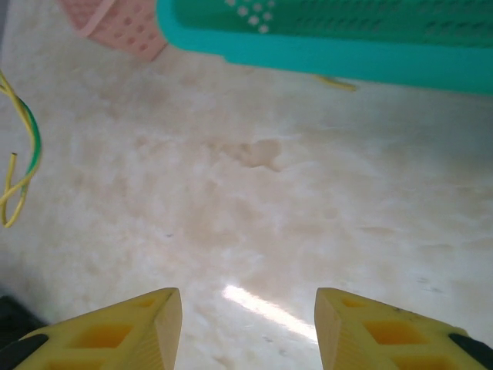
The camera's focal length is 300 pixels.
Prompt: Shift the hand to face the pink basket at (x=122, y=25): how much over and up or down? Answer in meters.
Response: left by 0.112; up by 0.087

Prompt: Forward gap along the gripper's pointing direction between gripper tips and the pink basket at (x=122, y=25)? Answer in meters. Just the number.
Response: 0.241

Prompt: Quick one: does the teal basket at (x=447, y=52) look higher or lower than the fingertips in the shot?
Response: higher

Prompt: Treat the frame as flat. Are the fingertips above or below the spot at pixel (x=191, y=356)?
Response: above

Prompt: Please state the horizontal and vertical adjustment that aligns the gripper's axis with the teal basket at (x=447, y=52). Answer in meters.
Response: right by 0.076; up by 0.069

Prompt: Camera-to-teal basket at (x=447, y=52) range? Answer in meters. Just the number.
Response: 0.114

